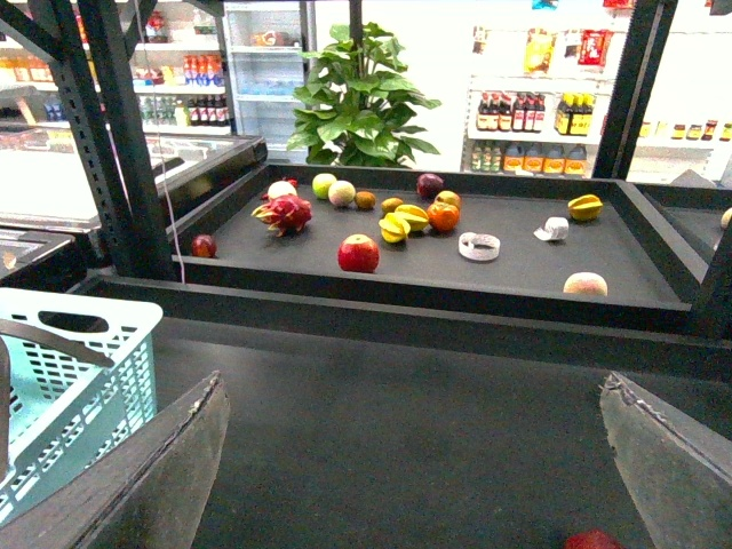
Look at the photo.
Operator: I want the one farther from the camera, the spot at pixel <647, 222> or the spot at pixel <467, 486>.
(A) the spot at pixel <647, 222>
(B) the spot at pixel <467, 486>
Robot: (A)
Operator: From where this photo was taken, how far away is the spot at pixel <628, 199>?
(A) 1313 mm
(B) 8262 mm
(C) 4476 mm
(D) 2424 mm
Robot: (A)
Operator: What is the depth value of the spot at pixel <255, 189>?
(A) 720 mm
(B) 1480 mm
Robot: (B)
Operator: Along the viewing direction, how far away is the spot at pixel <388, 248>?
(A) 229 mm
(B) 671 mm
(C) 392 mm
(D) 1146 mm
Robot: (D)
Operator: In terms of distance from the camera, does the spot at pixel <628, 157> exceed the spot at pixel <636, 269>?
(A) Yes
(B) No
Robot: (A)
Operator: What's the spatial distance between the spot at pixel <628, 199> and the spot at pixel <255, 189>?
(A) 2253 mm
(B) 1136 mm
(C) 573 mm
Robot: (B)
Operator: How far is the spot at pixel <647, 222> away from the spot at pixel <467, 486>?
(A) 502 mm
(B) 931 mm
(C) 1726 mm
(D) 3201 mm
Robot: (B)
